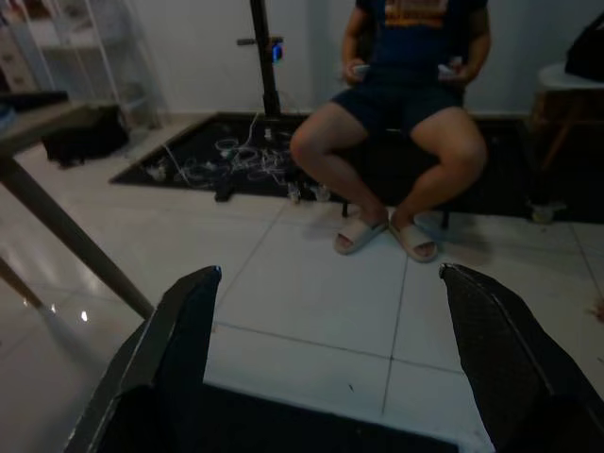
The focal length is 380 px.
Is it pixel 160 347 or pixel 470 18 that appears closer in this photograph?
pixel 160 347

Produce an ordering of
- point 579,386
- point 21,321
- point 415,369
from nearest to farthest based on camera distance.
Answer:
point 579,386, point 415,369, point 21,321

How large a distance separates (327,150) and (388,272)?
411 mm

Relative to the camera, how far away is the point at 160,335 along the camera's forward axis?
0.251 ft

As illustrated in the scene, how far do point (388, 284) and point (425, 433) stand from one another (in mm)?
430

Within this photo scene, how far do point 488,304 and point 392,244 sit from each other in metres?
1.215

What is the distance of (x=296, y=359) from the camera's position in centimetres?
96.9

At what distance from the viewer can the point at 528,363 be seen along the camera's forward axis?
0.072 meters

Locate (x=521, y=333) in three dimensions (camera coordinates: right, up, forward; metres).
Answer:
(0.043, -0.022, 0.075)

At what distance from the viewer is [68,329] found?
3.801ft

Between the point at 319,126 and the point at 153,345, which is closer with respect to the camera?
the point at 153,345

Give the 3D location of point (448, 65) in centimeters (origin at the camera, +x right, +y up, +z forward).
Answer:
(41.6, 43.6, 108.2)

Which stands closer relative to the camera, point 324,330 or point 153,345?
point 153,345

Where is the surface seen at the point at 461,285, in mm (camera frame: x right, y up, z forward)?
(41, -17, 98)

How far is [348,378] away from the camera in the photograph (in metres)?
0.904

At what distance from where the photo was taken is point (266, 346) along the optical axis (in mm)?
1013

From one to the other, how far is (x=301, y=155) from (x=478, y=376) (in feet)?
3.366

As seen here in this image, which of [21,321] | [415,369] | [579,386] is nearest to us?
[579,386]

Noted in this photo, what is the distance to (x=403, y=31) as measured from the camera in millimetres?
1054

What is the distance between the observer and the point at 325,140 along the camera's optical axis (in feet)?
3.497

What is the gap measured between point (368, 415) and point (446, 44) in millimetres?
965

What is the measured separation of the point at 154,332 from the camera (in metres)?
0.078

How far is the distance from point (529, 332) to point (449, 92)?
112.0 cm
